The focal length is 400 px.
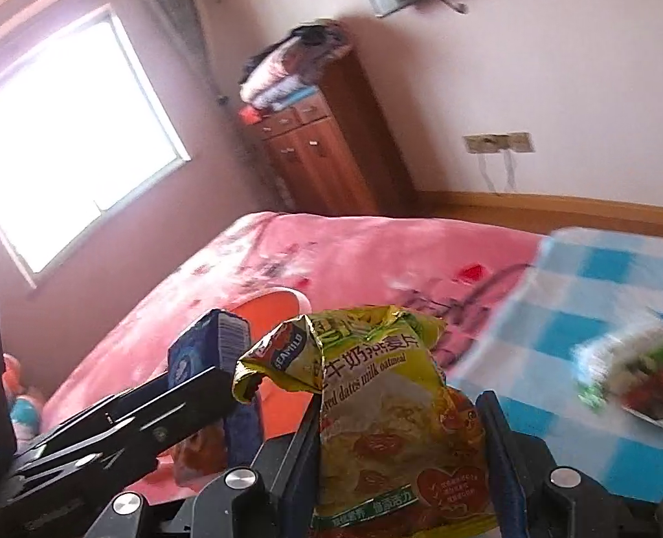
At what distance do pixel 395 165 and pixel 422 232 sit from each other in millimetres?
1419

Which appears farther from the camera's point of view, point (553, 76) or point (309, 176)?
point (309, 176)

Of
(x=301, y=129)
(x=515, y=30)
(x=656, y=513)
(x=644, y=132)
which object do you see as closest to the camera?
(x=656, y=513)

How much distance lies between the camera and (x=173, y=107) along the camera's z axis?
8.216 ft

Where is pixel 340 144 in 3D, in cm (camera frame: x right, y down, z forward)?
(2.8, -64.1, 199.2)

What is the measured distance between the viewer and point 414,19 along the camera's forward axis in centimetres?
147.8

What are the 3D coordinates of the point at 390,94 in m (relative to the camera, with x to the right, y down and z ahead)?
(0.268, -0.904, 1.908)

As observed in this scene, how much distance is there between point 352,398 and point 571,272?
385mm

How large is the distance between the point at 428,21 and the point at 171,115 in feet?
6.11

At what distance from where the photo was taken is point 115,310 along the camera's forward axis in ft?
8.14

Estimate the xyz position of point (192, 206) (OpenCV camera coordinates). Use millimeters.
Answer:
(-995, -447, 2694)

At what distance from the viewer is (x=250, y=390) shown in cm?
11.5

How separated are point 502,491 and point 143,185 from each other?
2.86 metres

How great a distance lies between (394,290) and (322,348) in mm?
629

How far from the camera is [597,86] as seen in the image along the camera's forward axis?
1051 millimetres

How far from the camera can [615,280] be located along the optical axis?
0.33 m

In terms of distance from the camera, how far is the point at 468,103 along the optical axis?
5.173 ft

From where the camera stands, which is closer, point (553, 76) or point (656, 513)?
point (656, 513)

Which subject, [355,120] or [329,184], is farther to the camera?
[329,184]

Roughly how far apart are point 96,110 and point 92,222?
78.9 centimetres

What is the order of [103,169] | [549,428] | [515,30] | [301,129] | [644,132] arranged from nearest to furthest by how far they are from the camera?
[549,428] → [644,132] → [515,30] → [301,129] → [103,169]

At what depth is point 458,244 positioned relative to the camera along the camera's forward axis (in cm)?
73.4

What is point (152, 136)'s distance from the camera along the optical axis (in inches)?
101.47
